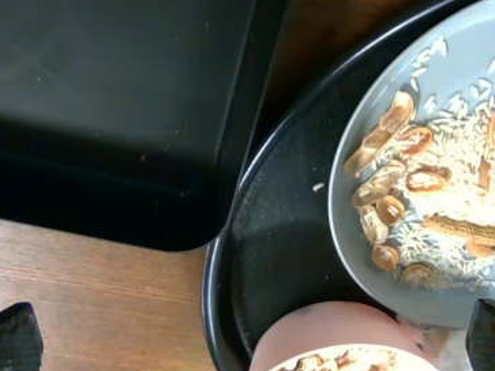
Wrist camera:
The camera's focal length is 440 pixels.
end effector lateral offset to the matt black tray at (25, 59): 10.6 centimeters to the left.
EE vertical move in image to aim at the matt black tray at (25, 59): Up.
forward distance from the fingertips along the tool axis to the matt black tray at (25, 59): 13.1 centimeters.
